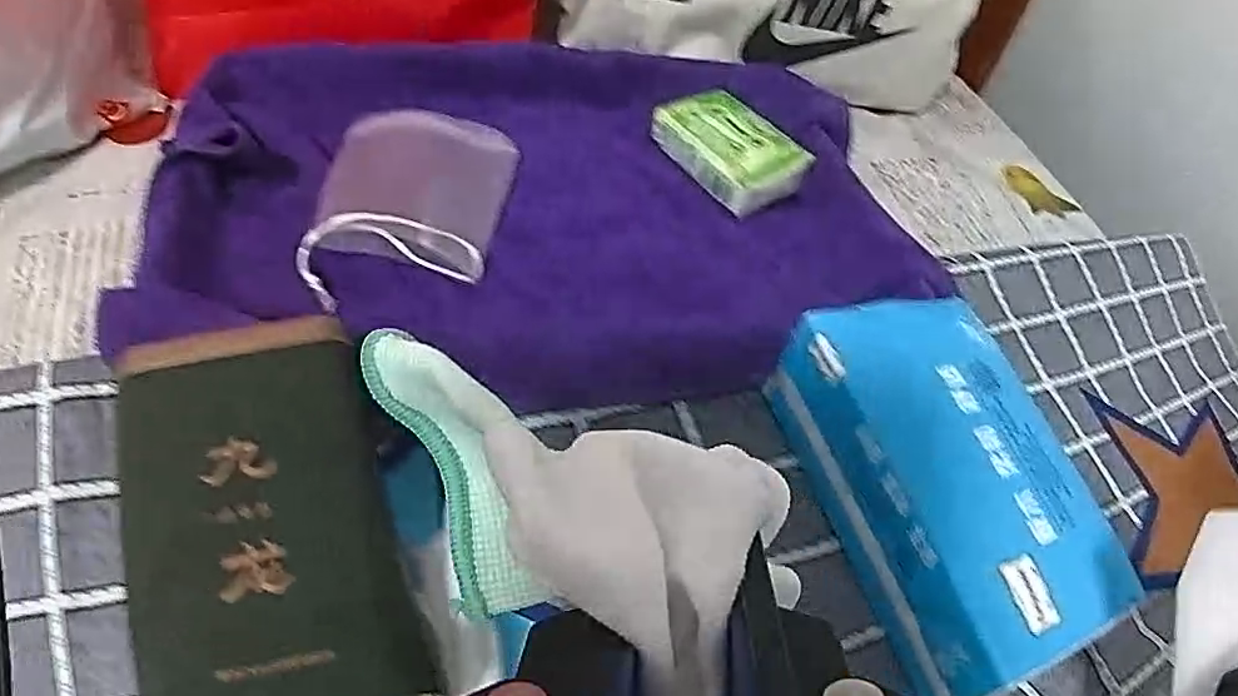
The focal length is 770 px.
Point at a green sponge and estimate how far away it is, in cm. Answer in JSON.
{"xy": [735, 148], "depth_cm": 38.8}
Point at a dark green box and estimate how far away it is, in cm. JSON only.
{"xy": [253, 527], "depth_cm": 17.1}
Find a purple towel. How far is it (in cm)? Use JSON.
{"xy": [566, 239], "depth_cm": 34.9}
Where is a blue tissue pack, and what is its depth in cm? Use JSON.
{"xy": [954, 490], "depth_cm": 24.8}
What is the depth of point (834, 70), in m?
0.478
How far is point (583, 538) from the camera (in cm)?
9.3
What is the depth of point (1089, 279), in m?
0.440
